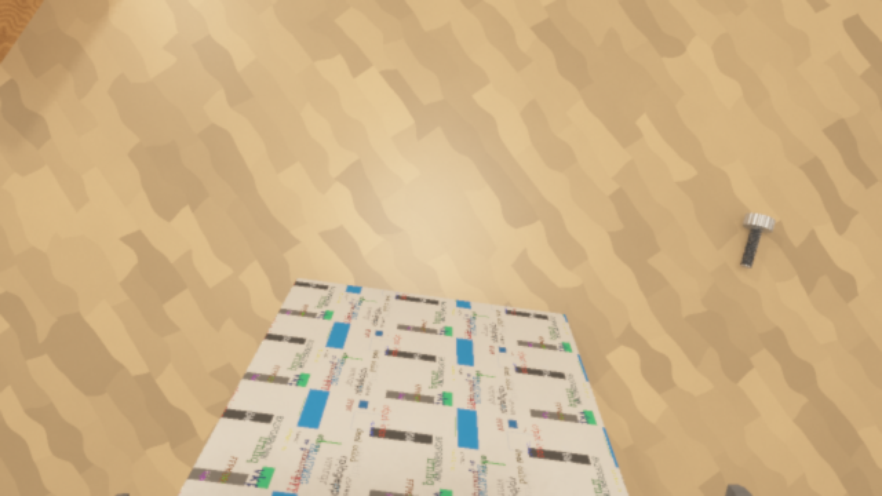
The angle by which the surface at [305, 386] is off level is 64 deg.
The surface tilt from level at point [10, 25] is 90 deg.
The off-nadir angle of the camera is 5 deg.
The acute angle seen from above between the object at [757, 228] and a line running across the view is 71 deg.
